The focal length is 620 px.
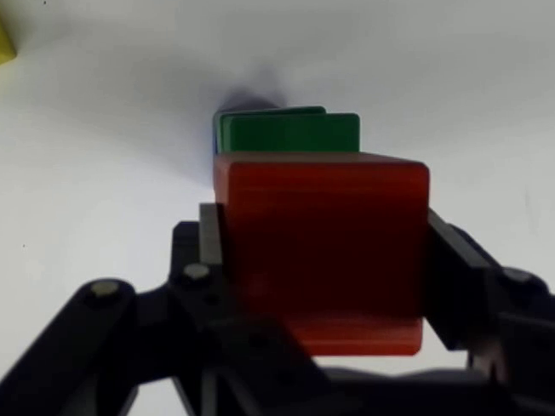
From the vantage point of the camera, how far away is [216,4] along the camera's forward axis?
36.7 centimetres

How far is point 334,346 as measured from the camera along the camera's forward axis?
0.524ft

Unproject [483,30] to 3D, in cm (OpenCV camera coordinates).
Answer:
(12.4, -10.9, 39.0)

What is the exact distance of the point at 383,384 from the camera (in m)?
0.105

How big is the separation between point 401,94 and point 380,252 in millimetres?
251

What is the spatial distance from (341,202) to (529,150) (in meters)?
0.289

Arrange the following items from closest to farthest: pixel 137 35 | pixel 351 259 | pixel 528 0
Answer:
1. pixel 351 259
2. pixel 137 35
3. pixel 528 0

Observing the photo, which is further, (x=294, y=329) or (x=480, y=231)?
(x=480, y=231)

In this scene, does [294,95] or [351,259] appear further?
[294,95]

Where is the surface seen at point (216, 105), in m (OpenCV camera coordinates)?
(-0.037, -0.063, 0.376)

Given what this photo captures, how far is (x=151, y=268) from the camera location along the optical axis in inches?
15.27

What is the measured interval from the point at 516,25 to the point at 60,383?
1.223ft

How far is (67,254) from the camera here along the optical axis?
380mm

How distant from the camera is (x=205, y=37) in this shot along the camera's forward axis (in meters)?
0.369

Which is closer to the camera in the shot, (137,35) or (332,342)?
(332,342)

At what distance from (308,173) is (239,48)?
23.7cm

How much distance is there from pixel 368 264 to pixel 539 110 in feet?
0.954

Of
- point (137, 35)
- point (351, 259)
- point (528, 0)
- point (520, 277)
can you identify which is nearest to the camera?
point (520, 277)

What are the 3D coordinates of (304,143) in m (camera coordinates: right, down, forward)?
(0.011, -0.027, 0.256)

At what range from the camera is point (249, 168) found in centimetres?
15.4

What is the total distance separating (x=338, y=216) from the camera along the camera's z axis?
0.510 ft

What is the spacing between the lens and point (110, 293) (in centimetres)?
11.6

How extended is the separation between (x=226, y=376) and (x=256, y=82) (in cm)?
29.6
